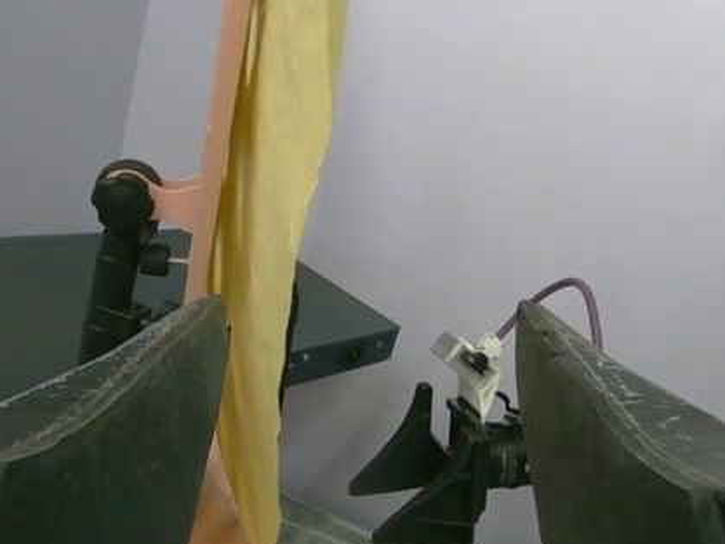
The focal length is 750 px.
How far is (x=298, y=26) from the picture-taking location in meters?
0.169

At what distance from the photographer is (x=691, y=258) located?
33.61 inches

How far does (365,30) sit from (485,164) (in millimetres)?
224

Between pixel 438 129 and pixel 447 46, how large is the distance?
10.1 cm

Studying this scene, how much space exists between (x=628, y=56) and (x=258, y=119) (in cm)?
76.7

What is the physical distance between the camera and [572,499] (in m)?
0.095

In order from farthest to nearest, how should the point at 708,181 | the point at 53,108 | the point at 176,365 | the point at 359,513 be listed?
the point at 359,513 → the point at 53,108 → the point at 708,181 → the point at 176,365

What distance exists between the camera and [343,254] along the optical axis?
38.70 inches

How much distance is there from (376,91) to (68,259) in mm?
410

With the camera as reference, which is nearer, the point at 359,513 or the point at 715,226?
the point at 715,226

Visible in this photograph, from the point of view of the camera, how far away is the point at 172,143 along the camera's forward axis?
1027 mm

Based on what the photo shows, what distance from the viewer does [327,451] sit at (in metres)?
1.041

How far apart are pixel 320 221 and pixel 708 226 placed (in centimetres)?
47.4

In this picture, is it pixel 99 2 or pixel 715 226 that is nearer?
pixel 715 226

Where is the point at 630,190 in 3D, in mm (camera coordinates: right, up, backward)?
(314, 96, -860)

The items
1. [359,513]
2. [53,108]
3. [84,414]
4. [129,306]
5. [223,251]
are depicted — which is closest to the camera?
[84,414]

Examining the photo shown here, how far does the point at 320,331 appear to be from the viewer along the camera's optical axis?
78.0cm

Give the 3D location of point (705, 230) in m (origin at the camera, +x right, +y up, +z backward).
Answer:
(0.396, 0.048, -0.844)

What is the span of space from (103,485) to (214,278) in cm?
12.0

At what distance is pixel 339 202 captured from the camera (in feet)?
3.184

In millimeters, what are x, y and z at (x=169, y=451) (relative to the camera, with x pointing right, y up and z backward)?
(-28, -26, -112)

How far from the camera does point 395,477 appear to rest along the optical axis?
720 millimetres

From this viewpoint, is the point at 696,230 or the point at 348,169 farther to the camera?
the point at 348,169
